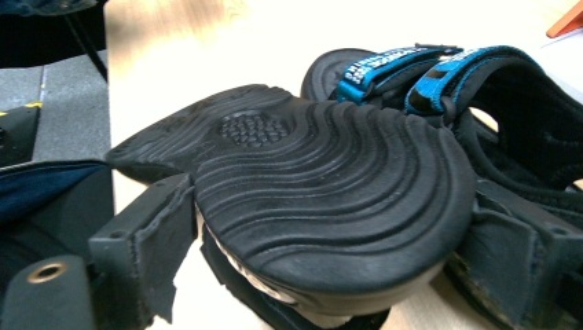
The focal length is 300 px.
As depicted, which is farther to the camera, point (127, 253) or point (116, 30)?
point (116, 30)

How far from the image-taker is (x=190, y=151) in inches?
4.00

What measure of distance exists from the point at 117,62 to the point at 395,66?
0.828 ft

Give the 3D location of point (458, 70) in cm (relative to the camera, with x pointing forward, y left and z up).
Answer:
(10.9, -6.2, 3.4)

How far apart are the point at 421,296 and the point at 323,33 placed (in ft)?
0.751

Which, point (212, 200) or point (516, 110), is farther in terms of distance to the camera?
point (516, 110)

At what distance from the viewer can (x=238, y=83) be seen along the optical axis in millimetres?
244

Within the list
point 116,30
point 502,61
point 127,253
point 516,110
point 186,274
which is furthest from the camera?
point 116,30

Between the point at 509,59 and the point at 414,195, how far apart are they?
7.8 cm

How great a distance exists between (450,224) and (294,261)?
3.8 centimetres

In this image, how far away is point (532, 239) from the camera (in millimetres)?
61

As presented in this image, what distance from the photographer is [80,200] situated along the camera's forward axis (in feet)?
0.881

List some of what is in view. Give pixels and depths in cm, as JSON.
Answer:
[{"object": "ribbed black sole", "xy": [323, 200], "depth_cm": 7.7}]

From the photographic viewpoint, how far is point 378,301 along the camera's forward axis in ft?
0.217

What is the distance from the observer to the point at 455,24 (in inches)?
10.56

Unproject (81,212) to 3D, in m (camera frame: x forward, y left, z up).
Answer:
(0.263, 0.185, -0.042)

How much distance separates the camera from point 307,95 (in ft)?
0.598

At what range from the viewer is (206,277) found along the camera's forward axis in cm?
15.9
